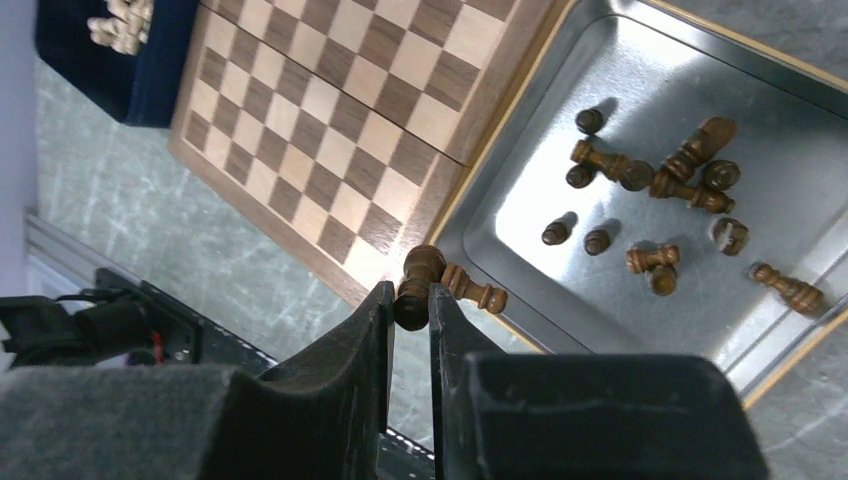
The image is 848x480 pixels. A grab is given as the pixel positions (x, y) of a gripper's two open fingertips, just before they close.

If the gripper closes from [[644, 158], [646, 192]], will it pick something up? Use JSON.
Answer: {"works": false, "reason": "finger_hits_object"}

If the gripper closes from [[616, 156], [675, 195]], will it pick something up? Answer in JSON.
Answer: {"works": false, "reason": "too_narrow"}

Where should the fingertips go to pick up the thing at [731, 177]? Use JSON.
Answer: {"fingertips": [[644, 134], [644, 216]]}

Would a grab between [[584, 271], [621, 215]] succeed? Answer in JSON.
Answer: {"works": true}

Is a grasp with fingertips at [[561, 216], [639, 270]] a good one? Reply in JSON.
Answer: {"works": false, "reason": "blocked"}

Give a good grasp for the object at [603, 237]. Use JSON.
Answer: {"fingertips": [[577, 265], [619, 216]]}

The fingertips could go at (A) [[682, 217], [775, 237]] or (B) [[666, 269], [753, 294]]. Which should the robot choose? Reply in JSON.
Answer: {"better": "A", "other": "misses"}

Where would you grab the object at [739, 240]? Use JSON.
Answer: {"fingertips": [[692, 231], [760, 237]]}

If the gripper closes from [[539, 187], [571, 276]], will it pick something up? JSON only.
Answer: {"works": true}

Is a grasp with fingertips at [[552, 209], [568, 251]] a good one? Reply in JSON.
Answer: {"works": true}

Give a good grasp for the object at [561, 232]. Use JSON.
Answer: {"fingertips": [[540, 209], [573, 255]]}

